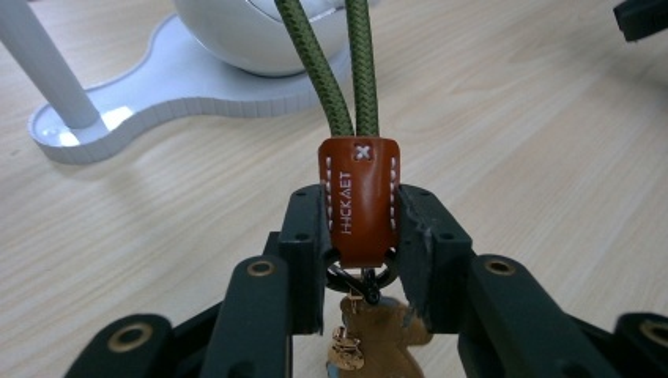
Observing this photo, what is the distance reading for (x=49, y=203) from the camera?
0.194 metres

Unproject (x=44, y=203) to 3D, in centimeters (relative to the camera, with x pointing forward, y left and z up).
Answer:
(19.4, 16.6, -0.9)

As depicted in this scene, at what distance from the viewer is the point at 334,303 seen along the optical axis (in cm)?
17.2

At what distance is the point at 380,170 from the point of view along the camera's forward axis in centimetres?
9.0

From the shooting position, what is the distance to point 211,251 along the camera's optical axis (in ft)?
0.604

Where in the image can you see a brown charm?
[378,334]

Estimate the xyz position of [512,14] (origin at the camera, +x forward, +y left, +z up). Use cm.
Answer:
(37.5, -19.8, 19.3)

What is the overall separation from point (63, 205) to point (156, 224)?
0.057 metres

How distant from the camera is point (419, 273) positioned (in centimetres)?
7.9

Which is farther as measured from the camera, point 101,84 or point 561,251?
point 101,84

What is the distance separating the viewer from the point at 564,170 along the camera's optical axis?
0.781ft

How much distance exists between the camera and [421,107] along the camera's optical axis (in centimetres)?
26.8

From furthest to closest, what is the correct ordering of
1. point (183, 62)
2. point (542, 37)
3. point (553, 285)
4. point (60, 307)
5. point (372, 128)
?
point (542, 37) > point (183, 62) > point (553, 285) > point (60, 307) > point (372, 128)

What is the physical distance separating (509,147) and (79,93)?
28.6 centimetres

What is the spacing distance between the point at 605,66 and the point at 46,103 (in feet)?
1.559

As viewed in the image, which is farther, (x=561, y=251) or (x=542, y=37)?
(x=542, y=37)

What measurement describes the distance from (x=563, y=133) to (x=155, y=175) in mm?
295

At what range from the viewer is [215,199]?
204 millimetres
